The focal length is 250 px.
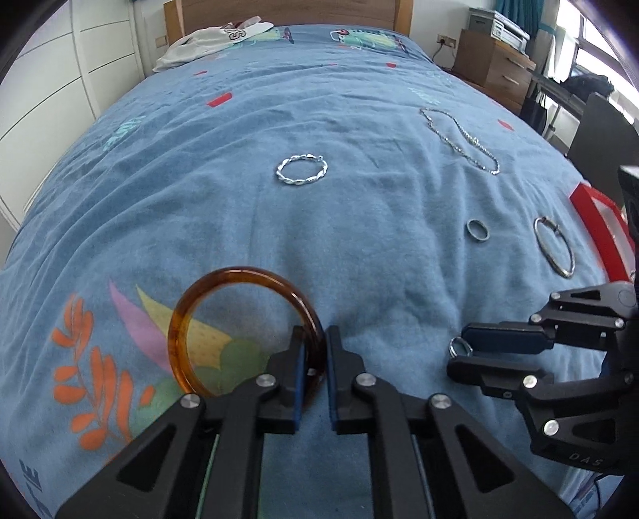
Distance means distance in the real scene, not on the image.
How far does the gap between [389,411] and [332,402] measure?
0.02 metres

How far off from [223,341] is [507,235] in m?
0.21

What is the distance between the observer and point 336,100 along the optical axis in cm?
25.5

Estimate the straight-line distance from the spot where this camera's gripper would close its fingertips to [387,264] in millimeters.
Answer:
56

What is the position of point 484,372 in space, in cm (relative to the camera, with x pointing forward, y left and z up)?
(9.1, -8.2, -5.1)

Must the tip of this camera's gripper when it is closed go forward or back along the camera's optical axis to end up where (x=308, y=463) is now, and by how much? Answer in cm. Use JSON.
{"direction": "back", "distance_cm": 4.4}

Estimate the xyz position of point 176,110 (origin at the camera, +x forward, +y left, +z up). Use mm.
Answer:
(260, 205, 232)

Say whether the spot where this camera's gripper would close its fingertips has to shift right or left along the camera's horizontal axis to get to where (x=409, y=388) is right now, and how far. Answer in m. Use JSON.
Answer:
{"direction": "right", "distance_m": 0.046}

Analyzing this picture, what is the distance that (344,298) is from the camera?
5.00 inches

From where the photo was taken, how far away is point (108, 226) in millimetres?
143

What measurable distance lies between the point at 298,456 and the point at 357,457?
0.089 feet

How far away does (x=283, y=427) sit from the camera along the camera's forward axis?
0.07 meters

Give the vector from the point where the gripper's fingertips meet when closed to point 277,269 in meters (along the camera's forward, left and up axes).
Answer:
(0.003, 0.021, 0.034)

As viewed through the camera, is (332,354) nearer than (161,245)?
Yes

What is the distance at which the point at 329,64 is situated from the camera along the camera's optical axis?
42.2 centimetres

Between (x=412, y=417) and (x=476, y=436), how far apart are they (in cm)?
2.3

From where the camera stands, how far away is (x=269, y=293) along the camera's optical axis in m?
0.13

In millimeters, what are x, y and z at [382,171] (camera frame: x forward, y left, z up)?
(178, -52, 77)

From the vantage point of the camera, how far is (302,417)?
0.10 m

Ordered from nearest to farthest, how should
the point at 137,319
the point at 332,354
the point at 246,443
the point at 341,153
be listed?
the point at 246,443 < the point at 332,354 < the point at 137,319 < the point at 341,153

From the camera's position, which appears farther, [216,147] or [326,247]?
[216,147]

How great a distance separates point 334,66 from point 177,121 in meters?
0.37

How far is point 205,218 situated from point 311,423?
0.14 meters

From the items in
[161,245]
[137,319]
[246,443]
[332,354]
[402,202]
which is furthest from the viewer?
[402,202]

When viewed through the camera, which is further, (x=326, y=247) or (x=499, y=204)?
(x=499, y=204)

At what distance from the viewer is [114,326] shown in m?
0.11

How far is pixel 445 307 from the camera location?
0.12 m
